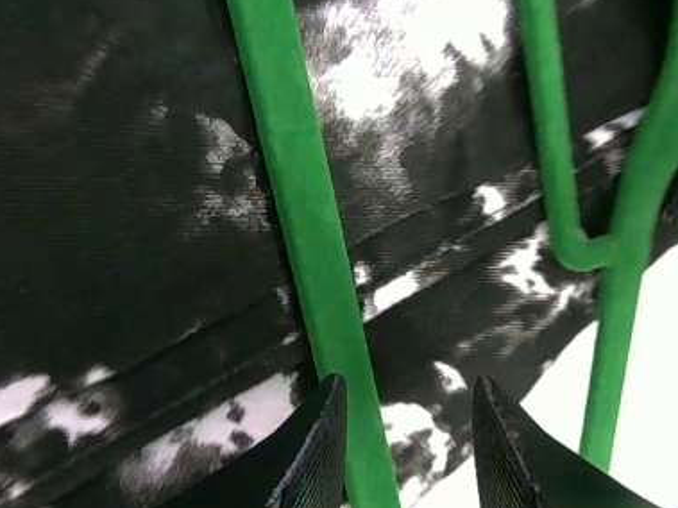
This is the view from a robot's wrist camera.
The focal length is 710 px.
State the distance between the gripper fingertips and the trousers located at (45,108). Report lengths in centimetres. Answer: 8.7 centimetres
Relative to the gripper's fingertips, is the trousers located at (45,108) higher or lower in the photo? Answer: higher
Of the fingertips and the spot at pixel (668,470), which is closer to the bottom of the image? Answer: the spot at pixel (668,470)
